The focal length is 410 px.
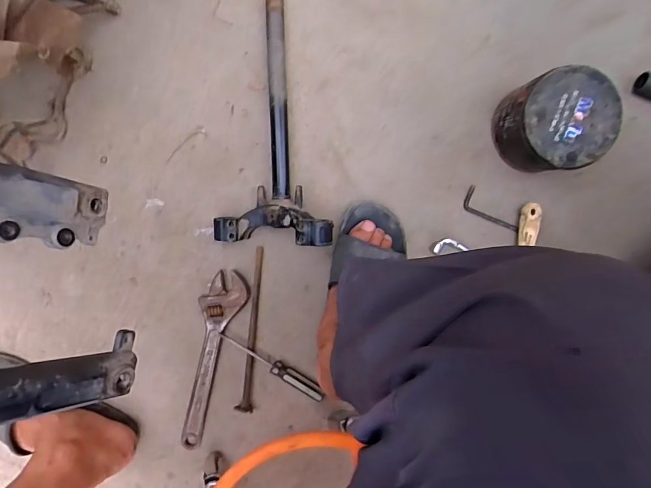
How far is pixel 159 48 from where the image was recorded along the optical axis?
58.8 cm

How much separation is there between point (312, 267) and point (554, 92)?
0.392 m

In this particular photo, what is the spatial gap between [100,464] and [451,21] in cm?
77.3

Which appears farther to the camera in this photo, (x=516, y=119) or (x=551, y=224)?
(x=551, y=224)

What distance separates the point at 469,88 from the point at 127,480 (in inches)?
31.35

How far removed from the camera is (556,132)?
1.701ft

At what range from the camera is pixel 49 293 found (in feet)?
2.059

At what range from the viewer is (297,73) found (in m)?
0.587

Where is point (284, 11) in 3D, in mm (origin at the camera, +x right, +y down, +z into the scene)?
(-58, -325, 579)

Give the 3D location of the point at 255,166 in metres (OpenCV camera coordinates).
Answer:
(-0.102, -0.112, 0.602)

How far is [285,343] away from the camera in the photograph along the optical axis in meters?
0.636

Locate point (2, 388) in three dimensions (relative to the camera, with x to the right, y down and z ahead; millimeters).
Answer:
(-192, 86, 246)

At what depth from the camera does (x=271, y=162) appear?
1.936 ft

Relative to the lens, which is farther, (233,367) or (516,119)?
(233,367)

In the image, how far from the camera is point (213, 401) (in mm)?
640

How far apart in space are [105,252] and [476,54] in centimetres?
61.1

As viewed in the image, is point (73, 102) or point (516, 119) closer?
point (516, 119)

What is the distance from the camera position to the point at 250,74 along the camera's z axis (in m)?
0.594

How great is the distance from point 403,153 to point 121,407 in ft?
1.904

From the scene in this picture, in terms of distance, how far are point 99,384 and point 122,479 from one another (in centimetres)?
48.0

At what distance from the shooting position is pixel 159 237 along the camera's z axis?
2.035ft
